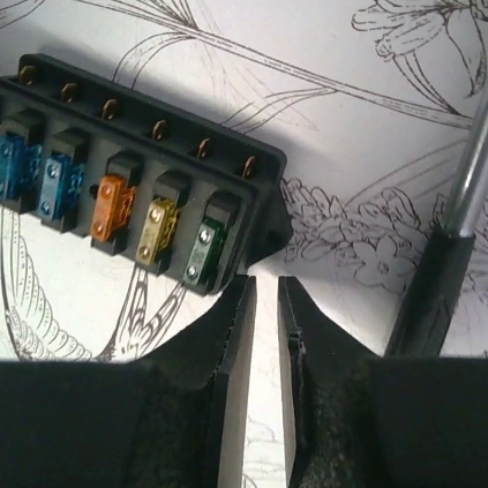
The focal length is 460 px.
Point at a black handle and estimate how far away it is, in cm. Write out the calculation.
Pixel: (432, 298)
Edge pixels: (407, 289), (455, 305)
Span in the image = sqrt((455 - 407)^2 + (305 - 289)^2) = 51 px
Real span ≈ 1.5 cm
Depth = focal length * real span / span in the image = 460 * 1.5 / 51 = 13.5 cm
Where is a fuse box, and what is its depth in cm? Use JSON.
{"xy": [170, 190], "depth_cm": 12.4}
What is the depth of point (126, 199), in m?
0.129
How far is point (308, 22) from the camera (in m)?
0.130
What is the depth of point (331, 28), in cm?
12.9
